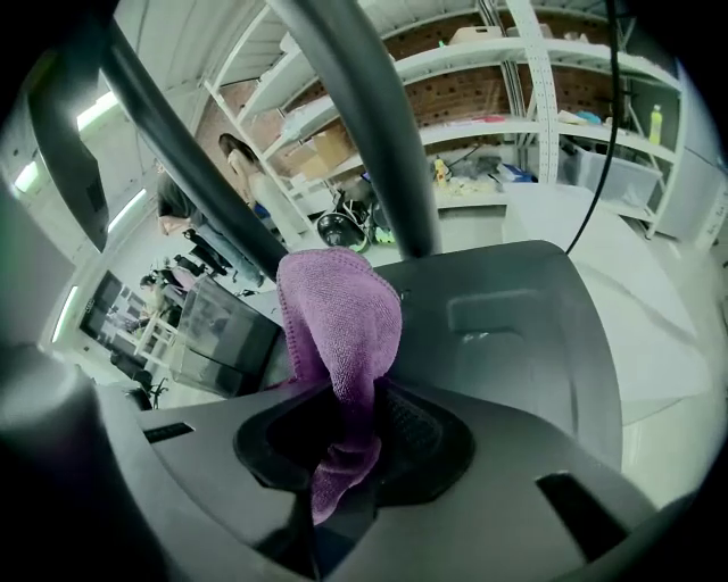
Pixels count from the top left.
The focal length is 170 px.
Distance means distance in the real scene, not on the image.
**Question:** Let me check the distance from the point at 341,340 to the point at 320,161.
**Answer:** 127.3 cm

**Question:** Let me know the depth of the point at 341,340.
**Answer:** 8.8 cm

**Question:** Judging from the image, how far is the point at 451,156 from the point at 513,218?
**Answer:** 96.5 cm

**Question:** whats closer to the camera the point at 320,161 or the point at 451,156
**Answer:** The point at 320,161

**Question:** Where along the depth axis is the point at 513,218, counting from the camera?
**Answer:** 62.4 cm

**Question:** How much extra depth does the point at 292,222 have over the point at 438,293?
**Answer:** 189.2 cm

